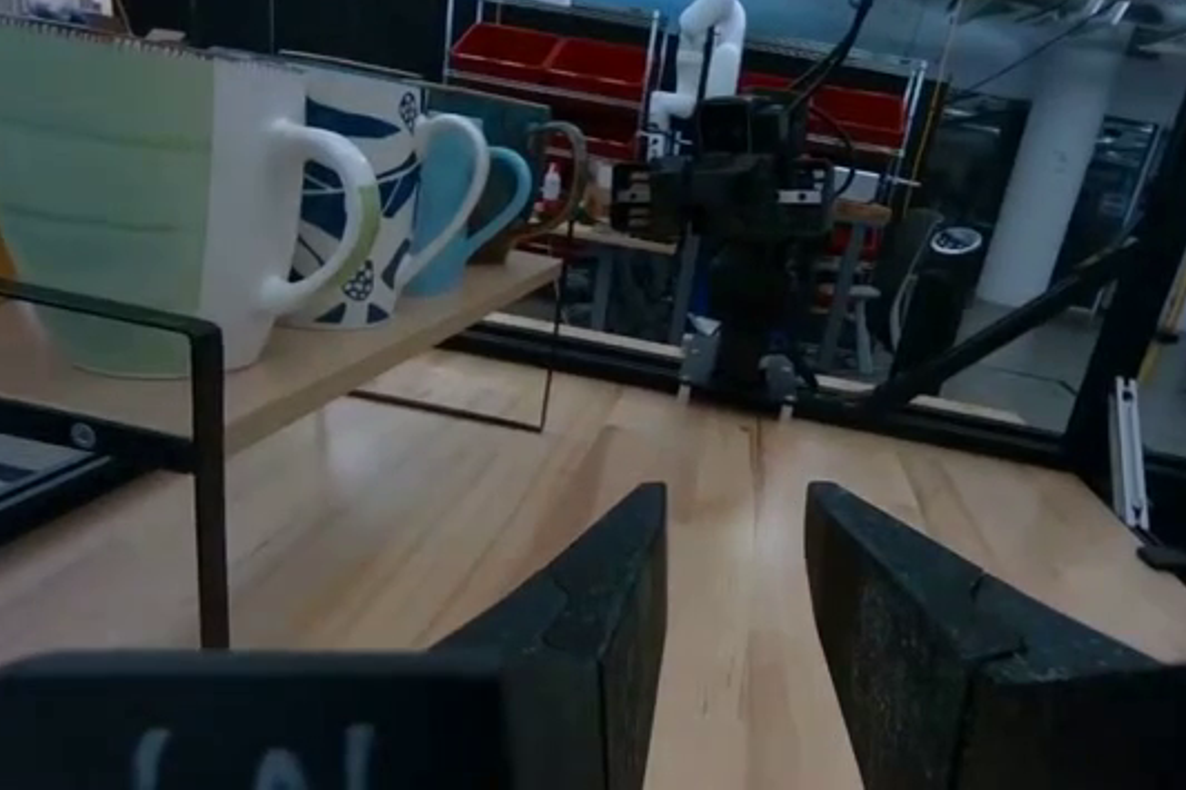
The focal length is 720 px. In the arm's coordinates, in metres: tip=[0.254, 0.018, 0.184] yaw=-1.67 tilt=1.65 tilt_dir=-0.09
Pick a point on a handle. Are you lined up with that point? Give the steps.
Handle: pixel (323, 145)
Spot straight below the gripper: below the image
Error right in the image ≈ -0.138 m
Error up in the image ≈ 0.149 m
Image right, in the arm's axes = (cos(yaw), sin(yaw)) = (cos(-1.67), sin(-1.67)) = (-0.099, -0.995)
Image up, in the arm's axes = (-sin(yaw), cos(yaw)) = (0.995, -0.099)
Move = error right × image right + error up × image up = -0.138 × (-0.099, -0.995) + 0.149 × (0.995, -0.099) = (0.162, 0.123) m
New position = tip + move = (0.254, 0.018) + (0.162, 0.123) = (0.416, 0.141) m
Distance to move = √(0.162² + 0.123²) = 0.203 m
Lined up (within 0.02 m)? 0.203 ≥ 0.02, so no
